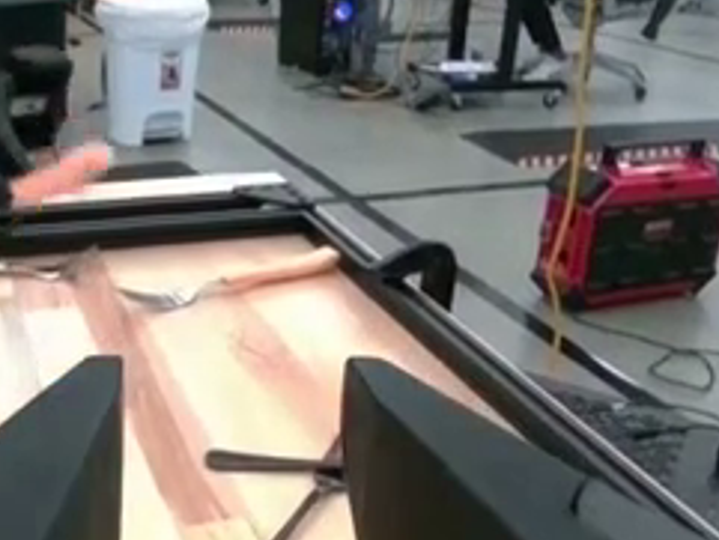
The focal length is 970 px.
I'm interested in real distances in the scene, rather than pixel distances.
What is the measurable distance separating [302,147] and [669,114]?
1.893 meters

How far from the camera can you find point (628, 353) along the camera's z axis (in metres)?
2.667

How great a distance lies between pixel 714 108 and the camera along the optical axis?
506.1 centimetres

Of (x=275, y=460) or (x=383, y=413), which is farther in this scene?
(x=275, y=460)

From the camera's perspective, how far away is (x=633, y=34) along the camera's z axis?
6404mm

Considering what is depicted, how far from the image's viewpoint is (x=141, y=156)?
12.306 feet

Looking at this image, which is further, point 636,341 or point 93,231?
point 636,341

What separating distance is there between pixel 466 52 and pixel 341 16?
695 mm

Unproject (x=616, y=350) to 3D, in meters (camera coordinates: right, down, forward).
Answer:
(0.630, 0.203, 2.678)

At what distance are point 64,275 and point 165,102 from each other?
324.7 centimetres

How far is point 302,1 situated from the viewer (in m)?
5.129

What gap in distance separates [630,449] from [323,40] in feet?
13.903

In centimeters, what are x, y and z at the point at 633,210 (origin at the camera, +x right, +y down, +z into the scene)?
(70.2, -16.2, 277.7)

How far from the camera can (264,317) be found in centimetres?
72.2

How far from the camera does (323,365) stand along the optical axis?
0.669 m

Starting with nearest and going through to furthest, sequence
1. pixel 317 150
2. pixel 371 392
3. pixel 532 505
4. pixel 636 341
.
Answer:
pixel 532 505
pixel 371 392
pixel 636 341
pixel 317 150

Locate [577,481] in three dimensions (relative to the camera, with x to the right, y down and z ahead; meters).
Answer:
(0.016, 0.016, 0.081)

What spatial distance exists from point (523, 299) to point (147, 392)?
234.5cm

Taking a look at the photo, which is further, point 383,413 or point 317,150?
point 317,150

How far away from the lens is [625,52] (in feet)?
19.739

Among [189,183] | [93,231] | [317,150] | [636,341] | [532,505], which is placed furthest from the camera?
[317,150]

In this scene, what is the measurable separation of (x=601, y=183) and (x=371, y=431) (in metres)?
2.732

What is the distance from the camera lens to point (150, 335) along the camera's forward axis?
67.5cm
